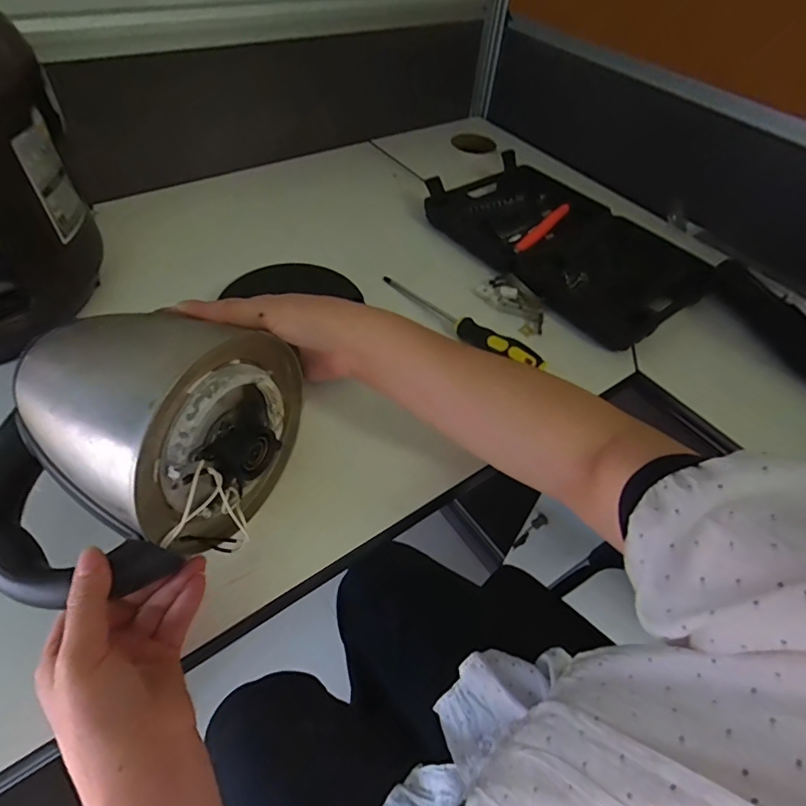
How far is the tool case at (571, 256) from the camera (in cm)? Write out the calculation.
Edges: (427, 179), (670, 317)
True size ≈ 36.8 cm
Size in pixels = √((670 - 427)² + (317 - 179)²) = 279 px
Focal length ≈ 490 px
Distance from the camera = focal length · true size / size in pixels = 490 · 36.8 / 279 = 64.6 cm
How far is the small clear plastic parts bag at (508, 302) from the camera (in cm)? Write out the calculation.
Edges: (480, 284), (540, 335)
True size ≈ 9.1 cm
Size in pixels = √((540 - 480)² + (335 - 284)²) = 79 px
Distance from the camera = focal length · true size / size in pixels = 490 · 9.1 / 79 = 56.4 cm
